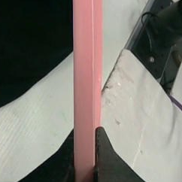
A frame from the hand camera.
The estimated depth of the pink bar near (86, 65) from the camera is 3.6 inches.
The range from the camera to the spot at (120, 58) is 17.9 inches.
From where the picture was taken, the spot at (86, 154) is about 3.6 inches away.
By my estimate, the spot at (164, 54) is 20.8 inches from the camera.
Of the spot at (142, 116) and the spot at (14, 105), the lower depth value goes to the spot at (14, 105).
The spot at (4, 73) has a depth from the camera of 12.6 inches.
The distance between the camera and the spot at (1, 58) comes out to 12.7 inches.
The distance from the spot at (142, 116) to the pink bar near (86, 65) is 14.4 inches.
